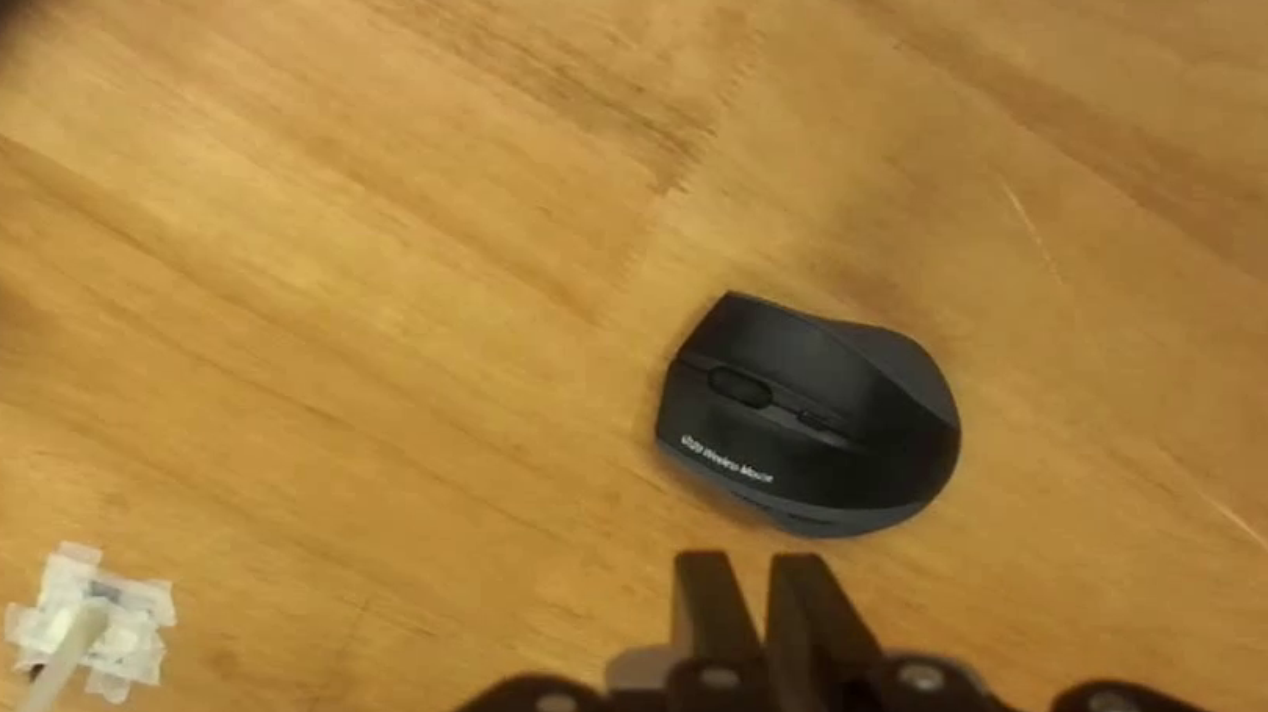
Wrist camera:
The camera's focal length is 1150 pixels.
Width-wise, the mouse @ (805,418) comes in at 6.8 cm.
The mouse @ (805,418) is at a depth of 34.8 cm.
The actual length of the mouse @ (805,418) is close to 10.0 cm.
